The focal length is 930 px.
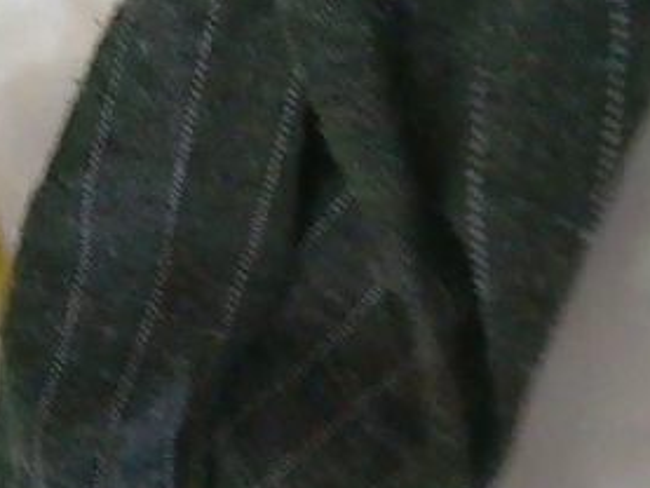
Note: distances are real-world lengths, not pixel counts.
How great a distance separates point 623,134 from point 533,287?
20 millimetres

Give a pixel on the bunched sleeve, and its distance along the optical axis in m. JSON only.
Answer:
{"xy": [348, 235], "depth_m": 0.126}

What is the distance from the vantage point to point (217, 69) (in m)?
0.125

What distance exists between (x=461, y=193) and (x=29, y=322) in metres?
0.070

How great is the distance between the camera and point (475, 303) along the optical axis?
11.6cm

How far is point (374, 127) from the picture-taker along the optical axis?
4.59 inches

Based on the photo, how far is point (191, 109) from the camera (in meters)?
0.127

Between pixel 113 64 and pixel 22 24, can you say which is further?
pixel 22 24

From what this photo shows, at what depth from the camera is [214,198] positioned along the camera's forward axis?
128mm

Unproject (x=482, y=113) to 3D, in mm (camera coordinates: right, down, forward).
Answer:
(18, -15, 110)

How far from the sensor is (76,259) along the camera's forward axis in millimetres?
136

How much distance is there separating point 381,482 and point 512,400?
2.4 cm

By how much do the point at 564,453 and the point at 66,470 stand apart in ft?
0.256

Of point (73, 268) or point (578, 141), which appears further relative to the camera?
point (73, 268)

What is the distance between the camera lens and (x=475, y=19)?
111 millimetres

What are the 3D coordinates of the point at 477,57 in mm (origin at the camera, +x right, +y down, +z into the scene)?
(18, -22, 111)

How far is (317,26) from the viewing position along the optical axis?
0.381ft

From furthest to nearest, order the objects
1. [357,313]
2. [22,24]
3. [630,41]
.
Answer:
[22,24] > [357,313] > [630,41]
